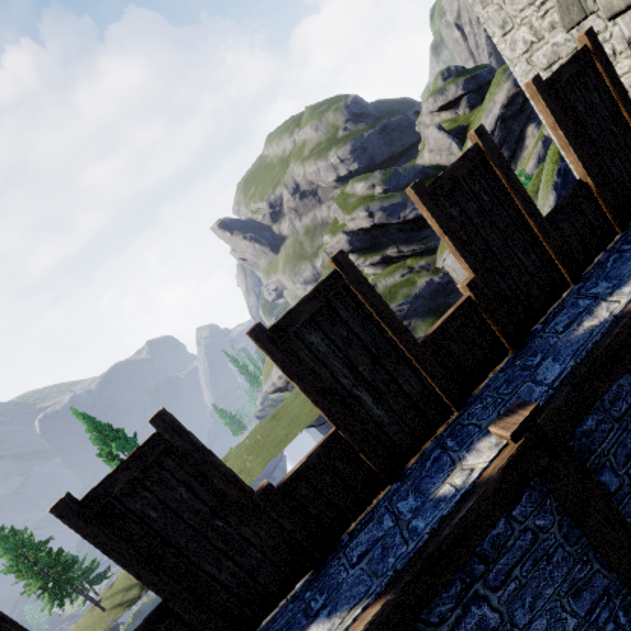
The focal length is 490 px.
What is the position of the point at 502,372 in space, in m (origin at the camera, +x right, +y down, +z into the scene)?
(1.98, 0.60, 4.83)

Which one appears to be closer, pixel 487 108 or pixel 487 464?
pixel 487 464

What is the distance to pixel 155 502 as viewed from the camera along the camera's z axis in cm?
419

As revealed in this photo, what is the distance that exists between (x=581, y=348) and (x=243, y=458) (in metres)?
56.3

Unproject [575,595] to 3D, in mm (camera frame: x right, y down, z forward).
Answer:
(2425, 2606, 4051)

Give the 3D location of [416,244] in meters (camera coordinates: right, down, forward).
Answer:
(11.42, -7.63, 52.90)

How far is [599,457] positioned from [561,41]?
24.3ft

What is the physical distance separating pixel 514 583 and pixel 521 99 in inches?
1903

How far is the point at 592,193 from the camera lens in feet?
17.5

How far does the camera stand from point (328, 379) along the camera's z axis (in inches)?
180

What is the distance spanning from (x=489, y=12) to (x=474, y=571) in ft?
31.1

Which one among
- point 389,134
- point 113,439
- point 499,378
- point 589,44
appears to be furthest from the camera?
point 389,134

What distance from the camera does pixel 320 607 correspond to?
3.94 metres

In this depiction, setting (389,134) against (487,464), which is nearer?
(487,464)

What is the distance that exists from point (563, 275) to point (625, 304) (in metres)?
1.06

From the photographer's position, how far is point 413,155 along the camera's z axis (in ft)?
248

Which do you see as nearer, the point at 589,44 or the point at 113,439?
the point at 589,44

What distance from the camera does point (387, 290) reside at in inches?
2068

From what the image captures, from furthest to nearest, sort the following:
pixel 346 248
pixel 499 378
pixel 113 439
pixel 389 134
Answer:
1. pixel 389 134
2. pixel 346 248
3. pixel 113 439
4. pixel 499 378

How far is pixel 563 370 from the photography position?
409cm

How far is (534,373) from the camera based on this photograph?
438 cm

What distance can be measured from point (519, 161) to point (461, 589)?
50.1 meters

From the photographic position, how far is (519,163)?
46.7 metres
